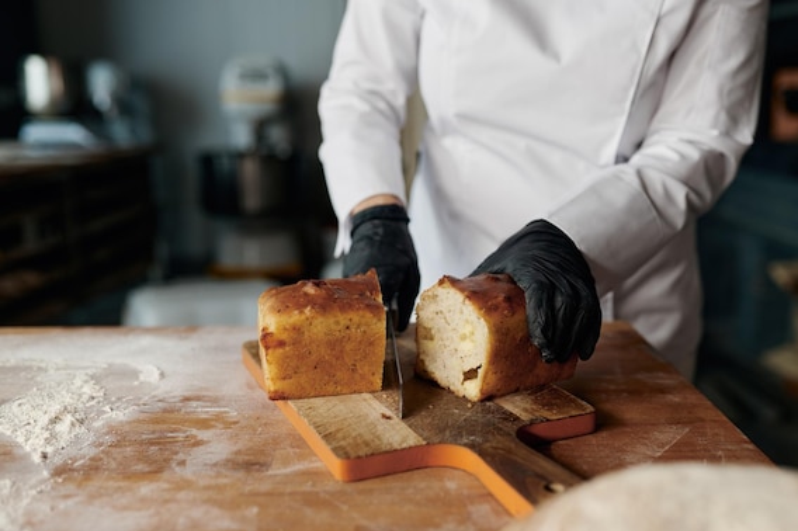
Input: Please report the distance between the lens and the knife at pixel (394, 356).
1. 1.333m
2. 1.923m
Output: 1
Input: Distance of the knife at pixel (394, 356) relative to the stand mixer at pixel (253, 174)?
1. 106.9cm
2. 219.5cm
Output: 2
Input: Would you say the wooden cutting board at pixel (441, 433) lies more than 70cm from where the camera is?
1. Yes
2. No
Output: 1
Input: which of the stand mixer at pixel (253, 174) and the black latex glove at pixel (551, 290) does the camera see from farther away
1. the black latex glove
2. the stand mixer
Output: 2
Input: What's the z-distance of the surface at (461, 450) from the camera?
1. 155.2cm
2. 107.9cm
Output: 2
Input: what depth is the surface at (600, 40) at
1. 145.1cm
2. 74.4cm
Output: 1
